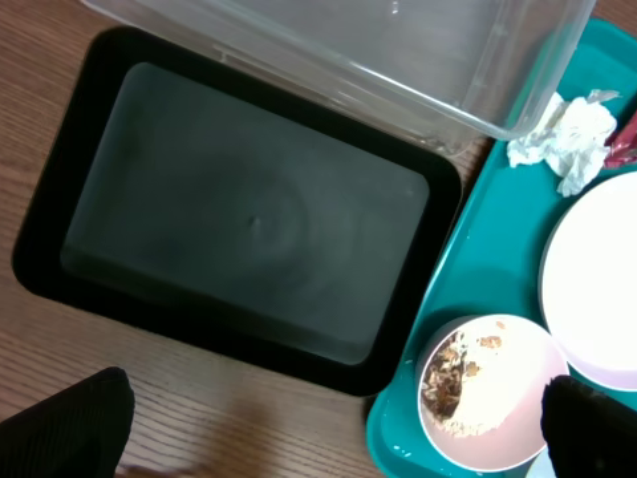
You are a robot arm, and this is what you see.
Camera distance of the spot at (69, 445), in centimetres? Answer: Estimated at 7.6 centimetres.
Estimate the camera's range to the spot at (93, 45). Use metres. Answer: Roughly 0.282 metres from the viewpoint.
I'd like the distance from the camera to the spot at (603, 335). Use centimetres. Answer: Close to 36.0 centimetres.
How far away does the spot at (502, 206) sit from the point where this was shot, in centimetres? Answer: 35.2 centimetres, roughly.
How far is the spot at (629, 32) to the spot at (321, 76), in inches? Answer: Approximately 10.9 inches.
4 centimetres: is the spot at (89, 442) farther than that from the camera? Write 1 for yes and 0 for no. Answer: 1
